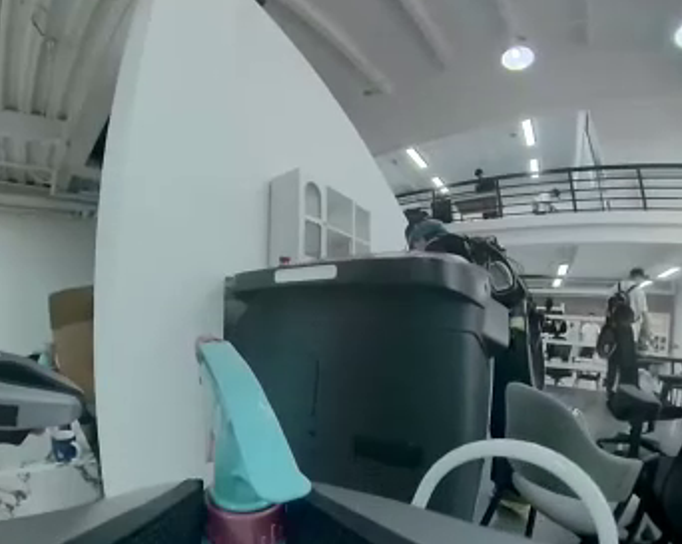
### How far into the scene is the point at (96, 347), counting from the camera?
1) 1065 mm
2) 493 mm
2)

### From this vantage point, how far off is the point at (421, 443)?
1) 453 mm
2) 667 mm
1)

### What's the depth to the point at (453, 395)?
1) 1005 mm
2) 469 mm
2)

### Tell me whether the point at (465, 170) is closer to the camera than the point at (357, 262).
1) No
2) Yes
1)

